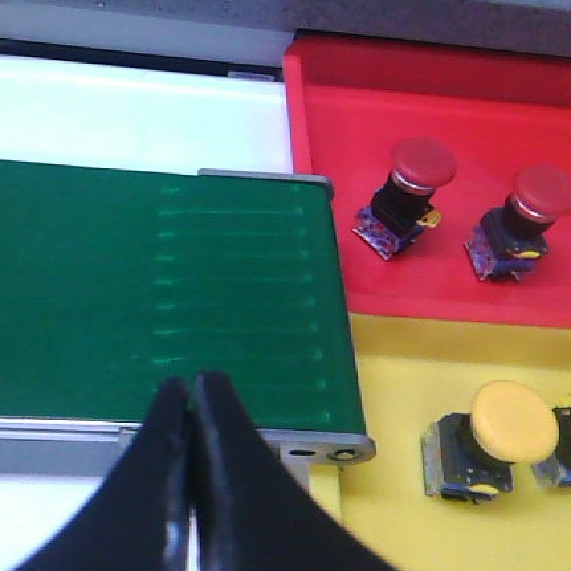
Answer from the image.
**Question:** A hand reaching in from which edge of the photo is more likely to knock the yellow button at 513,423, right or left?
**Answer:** right

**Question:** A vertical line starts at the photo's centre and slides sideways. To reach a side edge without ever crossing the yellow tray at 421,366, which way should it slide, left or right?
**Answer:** left

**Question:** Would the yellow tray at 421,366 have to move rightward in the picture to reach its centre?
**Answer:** no

